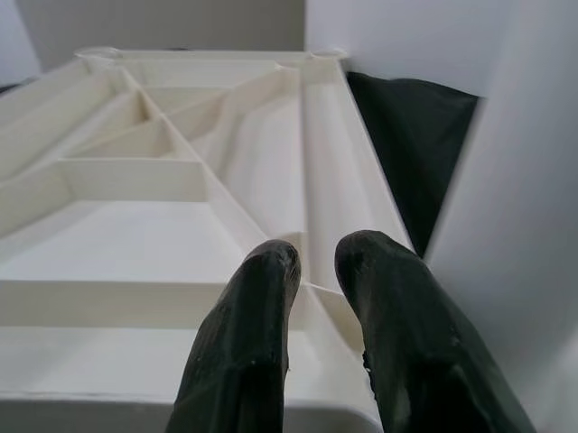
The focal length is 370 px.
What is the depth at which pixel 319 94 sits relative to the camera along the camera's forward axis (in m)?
0.49

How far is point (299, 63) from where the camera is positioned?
0.49 meters

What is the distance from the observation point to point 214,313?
6.9cm

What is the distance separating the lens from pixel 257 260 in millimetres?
78

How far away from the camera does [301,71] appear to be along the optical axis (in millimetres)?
498

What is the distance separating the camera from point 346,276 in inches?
3.72

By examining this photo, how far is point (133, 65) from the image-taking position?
1.490ft

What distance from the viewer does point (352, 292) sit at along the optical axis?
0.09 meters

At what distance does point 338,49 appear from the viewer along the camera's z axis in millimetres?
482
